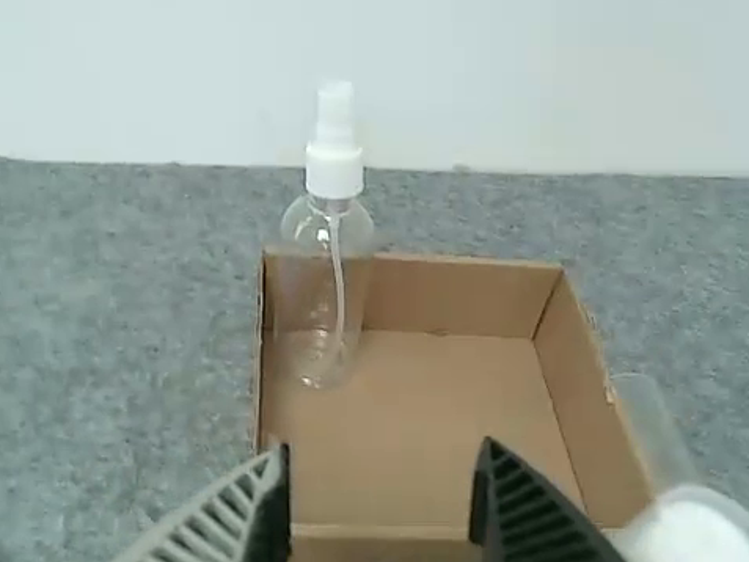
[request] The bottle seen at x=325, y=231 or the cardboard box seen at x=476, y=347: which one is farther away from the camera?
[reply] The cardboard box.
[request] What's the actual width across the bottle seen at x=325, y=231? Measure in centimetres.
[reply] 3.9 centimetres.
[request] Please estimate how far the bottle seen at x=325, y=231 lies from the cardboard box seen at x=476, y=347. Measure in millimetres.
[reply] 127 millimetres.
